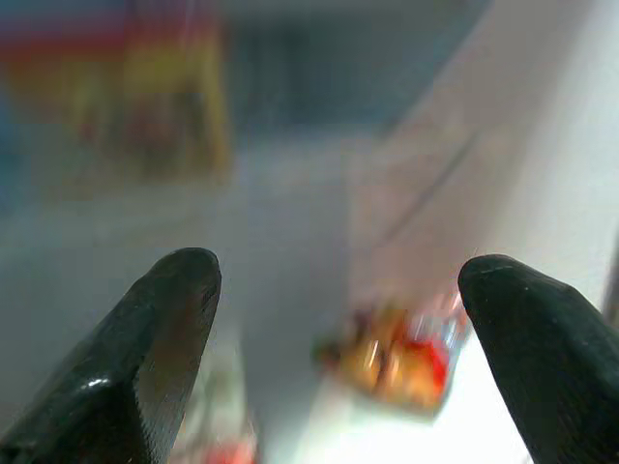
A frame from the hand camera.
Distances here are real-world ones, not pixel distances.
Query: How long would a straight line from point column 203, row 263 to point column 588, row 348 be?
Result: 2.9 inches
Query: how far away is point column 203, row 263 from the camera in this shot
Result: 3.6 inches
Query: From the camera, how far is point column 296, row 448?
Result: 9.3 inches
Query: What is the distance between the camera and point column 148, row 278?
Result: 3.1 inches
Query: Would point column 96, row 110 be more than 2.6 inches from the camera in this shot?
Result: yep
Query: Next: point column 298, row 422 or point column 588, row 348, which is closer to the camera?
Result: point column 588, row 348
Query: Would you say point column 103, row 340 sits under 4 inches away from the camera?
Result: yep
